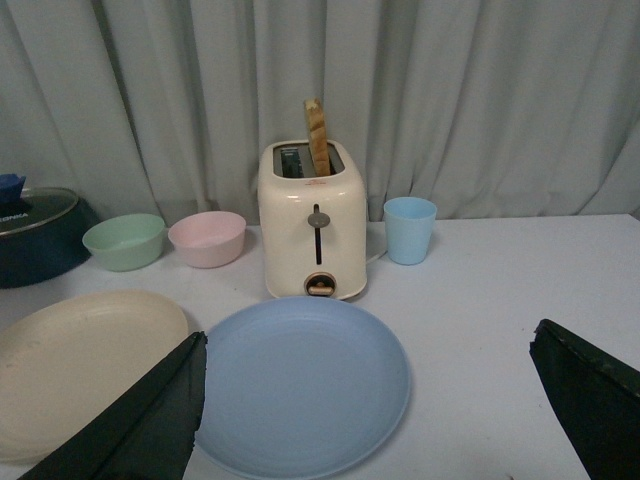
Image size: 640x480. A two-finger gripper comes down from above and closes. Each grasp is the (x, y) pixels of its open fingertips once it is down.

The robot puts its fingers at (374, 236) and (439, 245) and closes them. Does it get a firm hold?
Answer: No

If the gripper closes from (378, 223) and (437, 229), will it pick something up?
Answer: Yes

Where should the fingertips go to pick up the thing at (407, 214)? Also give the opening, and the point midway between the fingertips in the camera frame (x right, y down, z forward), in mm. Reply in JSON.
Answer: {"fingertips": [[378, 220], [439, 226]], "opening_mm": 90, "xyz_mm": [131, -32, 596]}

